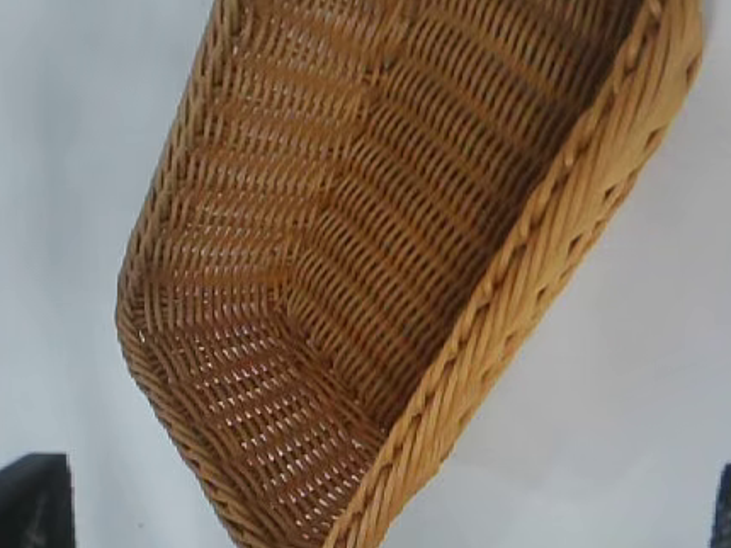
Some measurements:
the spot at pixel x=303, y=392 camera distance:
41.5 cm
the spot at pixel x=48, y=283 distance from viewpoint:
63.3 cm
the spot at pixel x=298, y=17 distance from lens:
36.6 cm
distance camera to the spot at pixel x=366, y=84:
39.7 cm
the spot at pixel x=379, y=28 camera distance:
38.3 cm
